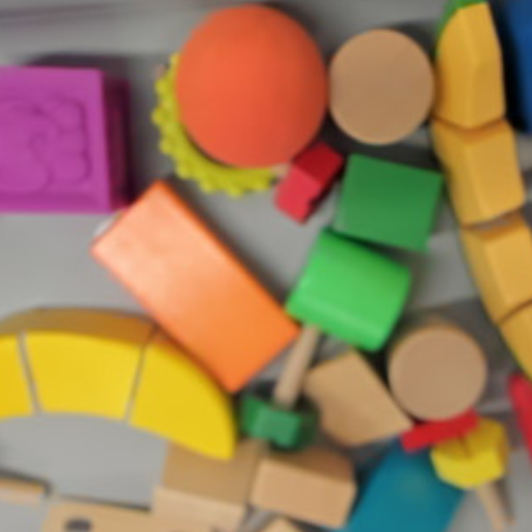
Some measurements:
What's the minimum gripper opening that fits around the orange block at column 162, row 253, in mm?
46 mm, roughly.
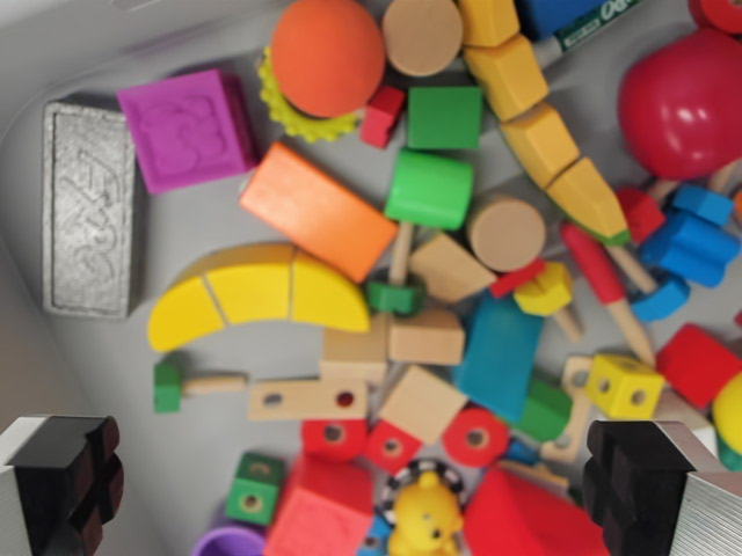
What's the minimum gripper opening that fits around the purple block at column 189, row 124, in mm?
65 mm, roughly.
